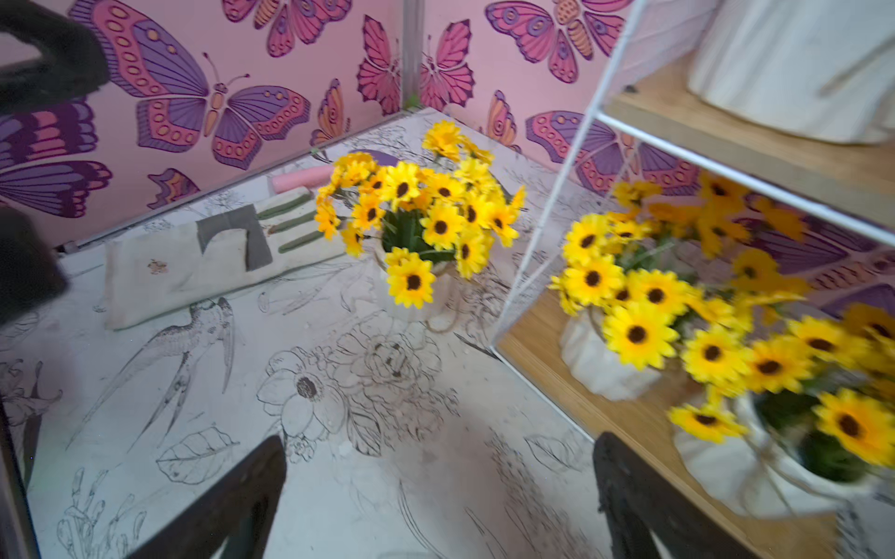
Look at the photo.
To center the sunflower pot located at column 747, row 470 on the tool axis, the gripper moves 21.9 centimeters to the right and 12.9 centimeters down.
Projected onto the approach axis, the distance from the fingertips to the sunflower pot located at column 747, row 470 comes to 8.1 centimeters.
